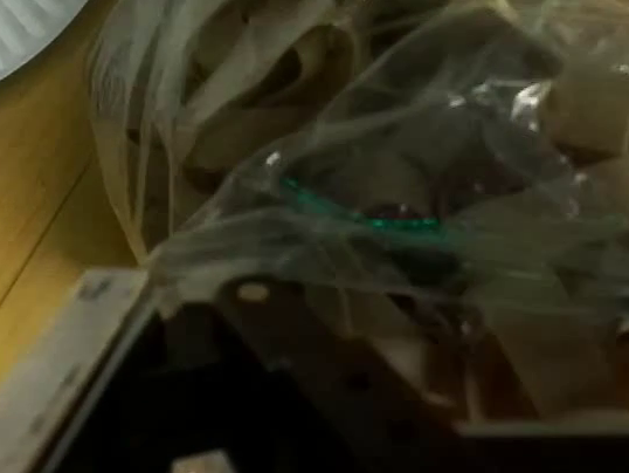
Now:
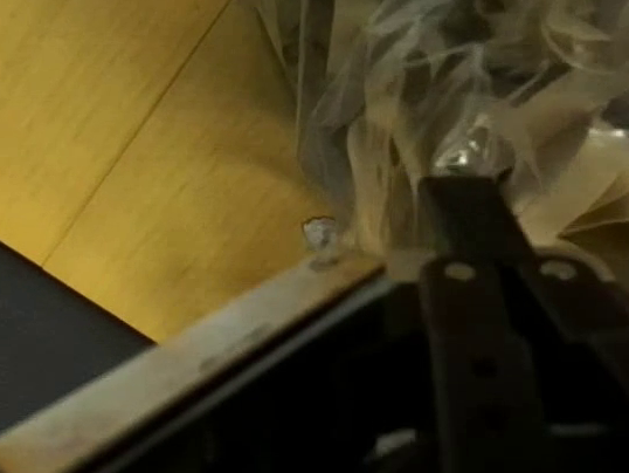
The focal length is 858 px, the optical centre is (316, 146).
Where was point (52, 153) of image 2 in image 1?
out of view
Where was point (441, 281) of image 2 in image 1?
on the gripper
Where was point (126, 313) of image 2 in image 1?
out of view
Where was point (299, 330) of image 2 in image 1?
on the gripper
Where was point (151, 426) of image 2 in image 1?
on the gripper
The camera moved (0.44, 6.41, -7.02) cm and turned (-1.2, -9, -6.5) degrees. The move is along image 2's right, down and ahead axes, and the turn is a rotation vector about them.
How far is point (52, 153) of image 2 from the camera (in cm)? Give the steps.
Match in image 1: out of view, so can't triangulate
Estimated depth ≈ 45.9 cm
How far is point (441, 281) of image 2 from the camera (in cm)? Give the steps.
Match in image 1: it moves with the camera, so can't triangulate
Estimated depth ≈ 11.6 cm
